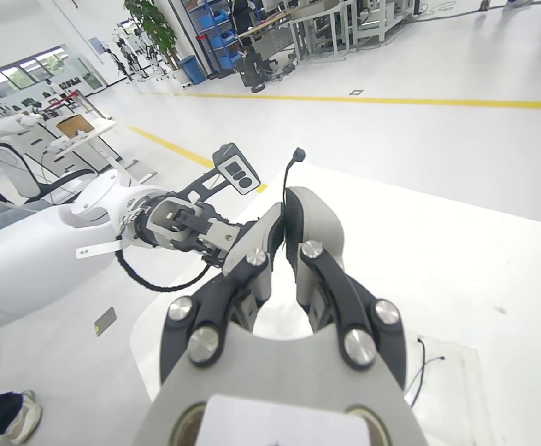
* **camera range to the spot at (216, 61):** 4.372 m
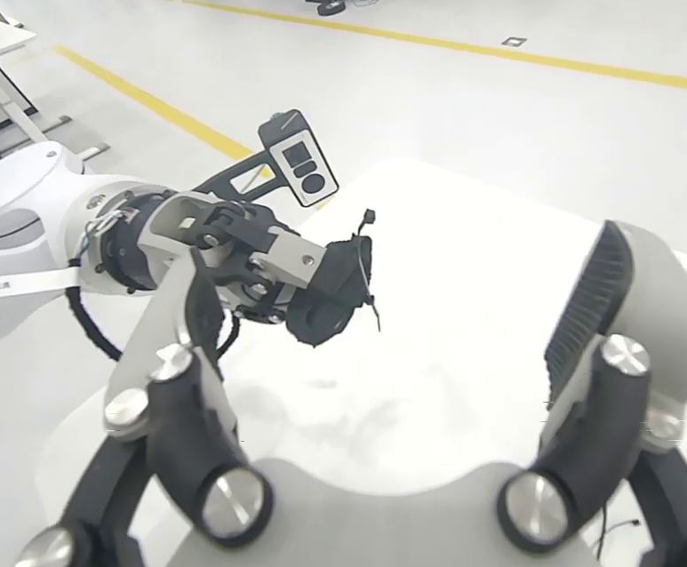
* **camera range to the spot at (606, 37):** 1.929 m
